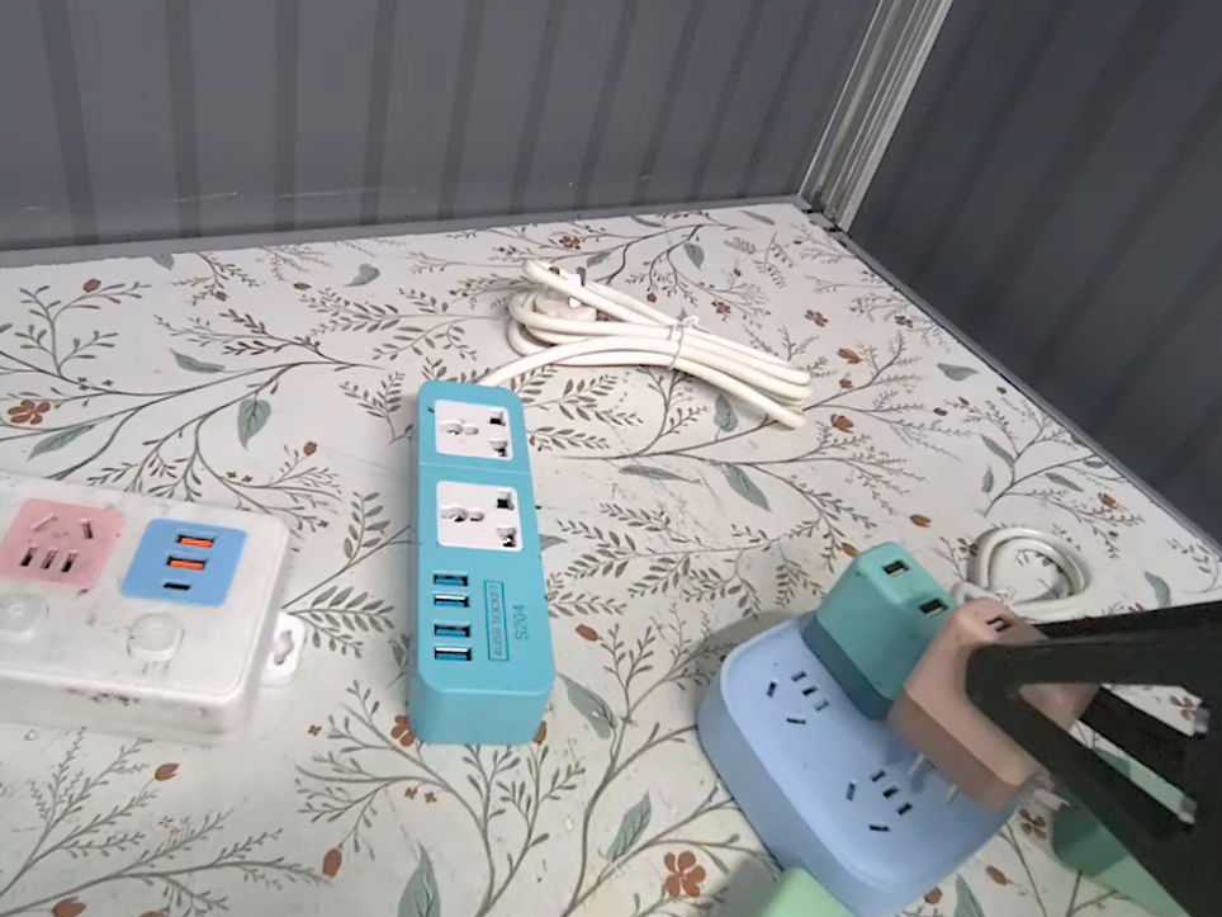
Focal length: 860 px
After exchanging the two side halves of this picture, would the right half contain the teal plug near (881, 617)?
Answer:
no
After turning this image a quarter turn counterclockwise, is the teal plug near (881, 617) below or above the blue power strip near (484, 658)?
Answer:
above
